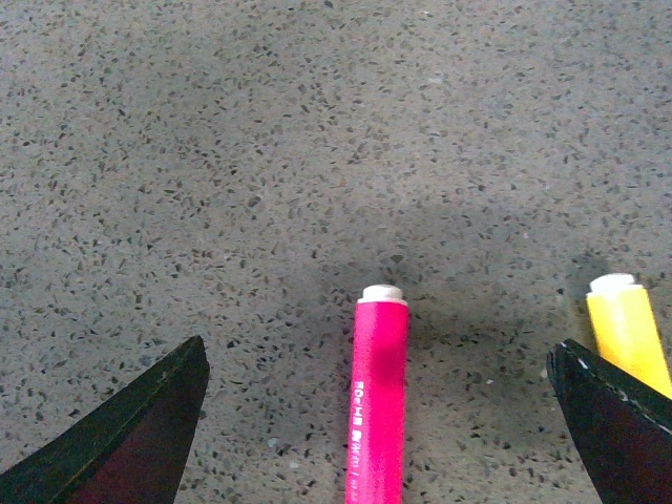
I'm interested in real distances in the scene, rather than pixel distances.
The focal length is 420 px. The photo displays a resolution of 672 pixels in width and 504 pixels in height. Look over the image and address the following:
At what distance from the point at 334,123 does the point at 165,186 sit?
6.3cm

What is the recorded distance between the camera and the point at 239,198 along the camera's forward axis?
0.142 metres

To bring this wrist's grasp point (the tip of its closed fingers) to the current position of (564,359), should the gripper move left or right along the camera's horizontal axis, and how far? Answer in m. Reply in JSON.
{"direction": "right", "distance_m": 0.043}

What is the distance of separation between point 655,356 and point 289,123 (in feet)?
0.436

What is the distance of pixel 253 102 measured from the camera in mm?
152

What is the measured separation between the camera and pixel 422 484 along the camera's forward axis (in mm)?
117

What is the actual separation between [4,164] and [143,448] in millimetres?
133

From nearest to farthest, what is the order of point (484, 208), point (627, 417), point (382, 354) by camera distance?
point (627, 417) < point (382, 354) < point (484, 208)

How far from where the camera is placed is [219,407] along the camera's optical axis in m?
0.125

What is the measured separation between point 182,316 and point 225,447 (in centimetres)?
4.2

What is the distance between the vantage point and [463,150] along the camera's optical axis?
0.144m

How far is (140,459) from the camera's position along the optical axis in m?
0.073

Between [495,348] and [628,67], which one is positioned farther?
[628,67]

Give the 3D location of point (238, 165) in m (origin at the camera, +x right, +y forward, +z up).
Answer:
(-0.034, 0.146, 0.032)

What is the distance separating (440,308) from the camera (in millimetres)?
130

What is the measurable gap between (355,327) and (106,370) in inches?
3.09

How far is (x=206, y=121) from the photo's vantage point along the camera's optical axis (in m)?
0.151

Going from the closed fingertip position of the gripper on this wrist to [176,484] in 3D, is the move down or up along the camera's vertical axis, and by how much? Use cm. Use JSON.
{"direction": "down", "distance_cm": 2.5}

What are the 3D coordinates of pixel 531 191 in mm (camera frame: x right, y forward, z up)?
(65, 139, 22)

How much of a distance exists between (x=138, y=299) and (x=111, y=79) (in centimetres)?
8.7

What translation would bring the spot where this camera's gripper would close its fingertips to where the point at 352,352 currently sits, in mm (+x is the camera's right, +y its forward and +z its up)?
(-3, 27, -7)

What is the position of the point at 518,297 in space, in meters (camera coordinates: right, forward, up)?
(0.057, 0.130, -0.013)

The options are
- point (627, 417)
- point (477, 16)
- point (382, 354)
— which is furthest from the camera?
point (477, 16)

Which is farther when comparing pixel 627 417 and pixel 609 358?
pixel 609 358

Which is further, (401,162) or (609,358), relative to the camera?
(401,162)

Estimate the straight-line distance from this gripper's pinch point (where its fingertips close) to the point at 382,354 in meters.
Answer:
0.017

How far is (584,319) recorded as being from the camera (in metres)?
0.128
